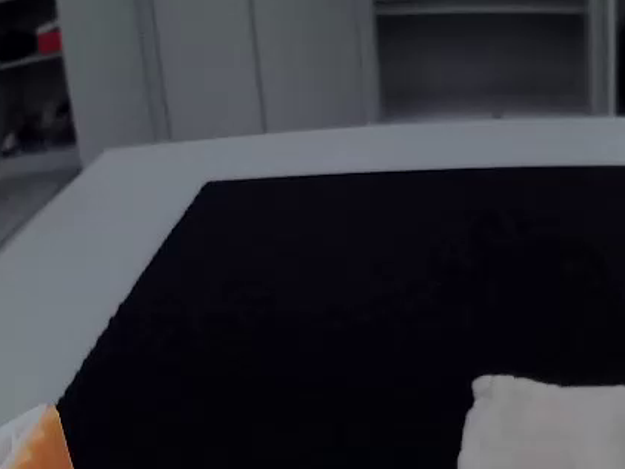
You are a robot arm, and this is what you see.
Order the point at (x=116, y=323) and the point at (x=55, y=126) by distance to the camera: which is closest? The point at (x=116, y=323)
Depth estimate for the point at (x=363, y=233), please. 28.3 inches
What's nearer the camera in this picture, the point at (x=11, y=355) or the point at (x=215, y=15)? The point at (x=11, y=355)
